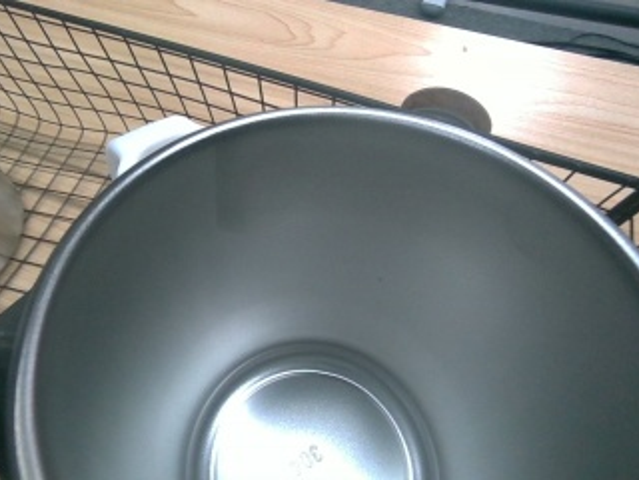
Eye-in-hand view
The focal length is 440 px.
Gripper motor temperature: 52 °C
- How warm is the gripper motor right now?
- The gripper motor is at 52 °C.
- which one closer to camera, the surface at x=24, y=281 or the surface at x=574, y=37?
- the surface at x=24, y=281
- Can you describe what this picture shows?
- It looks down into a grey metal container sitting in a black wire basket on a light wooden surface.
- the depth at the dark round knob at pixel x=446, y=105 (meters)?
- 0.250m
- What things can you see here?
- I can see a shiny metal container, a black wire basket, a white object, a brown rounded object and a light wood surface.
- Find how much deeper the surface at x=612, y=55 is than the surface at x=464, y=115 in this image. Report lengths in meters.
- 1.076m
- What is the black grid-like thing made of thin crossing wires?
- It's a wire basket.
